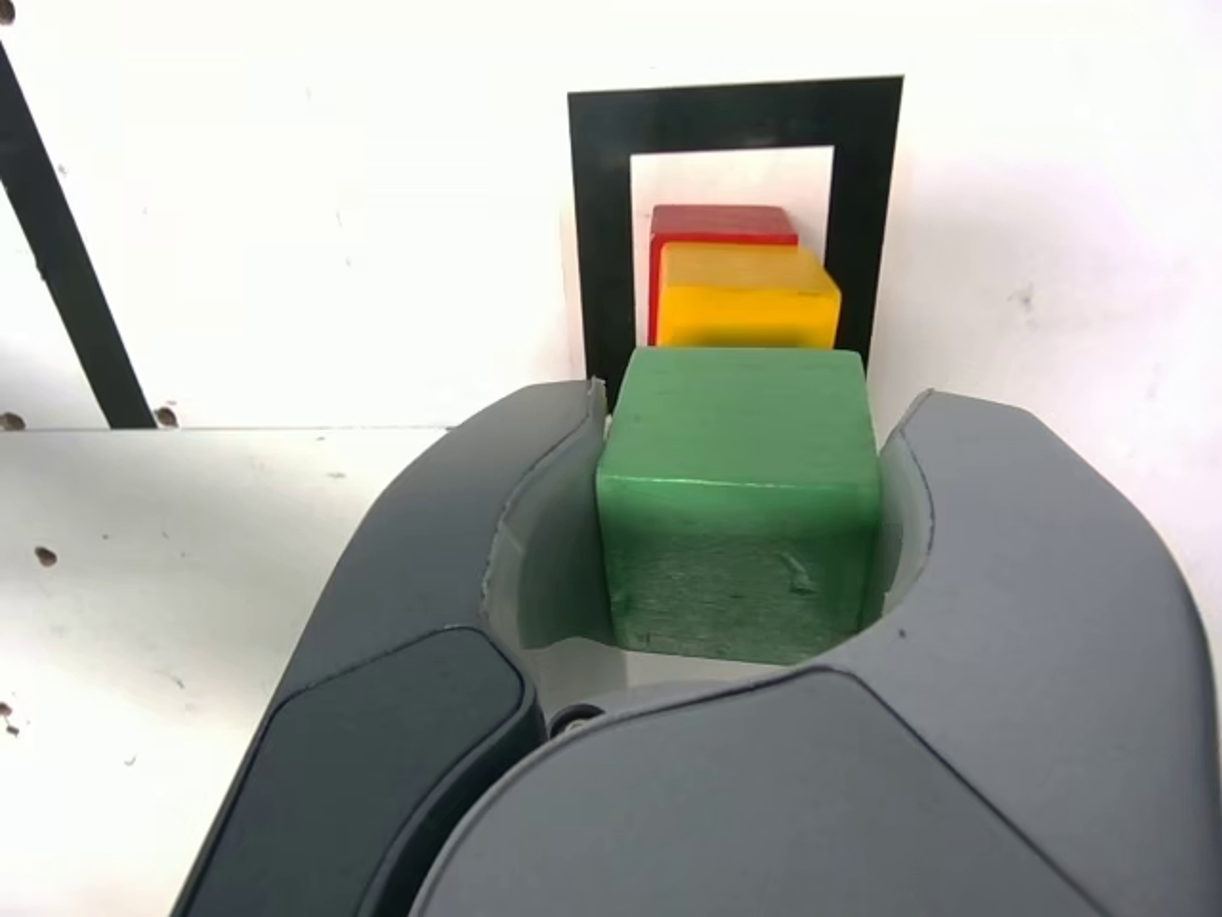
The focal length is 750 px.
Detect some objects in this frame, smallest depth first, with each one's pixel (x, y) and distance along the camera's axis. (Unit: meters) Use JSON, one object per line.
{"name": "yellow block", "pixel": [709, 293], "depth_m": 0.166}
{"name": "red block", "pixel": [736, 224], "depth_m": 0.208}

